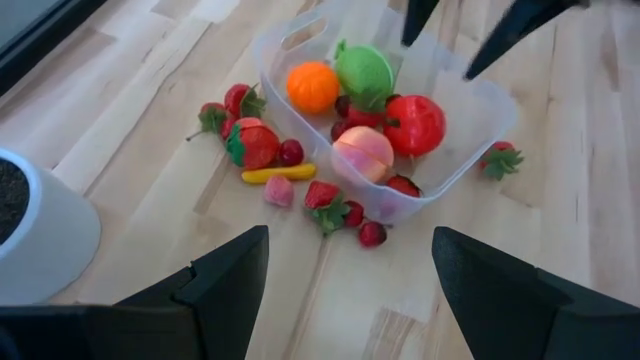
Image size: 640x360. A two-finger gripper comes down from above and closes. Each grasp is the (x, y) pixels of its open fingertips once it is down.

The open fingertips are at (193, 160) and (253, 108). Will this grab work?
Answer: No

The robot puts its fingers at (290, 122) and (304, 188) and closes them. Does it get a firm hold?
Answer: No

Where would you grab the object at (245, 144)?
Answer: [[234, 188], [287, 128]]

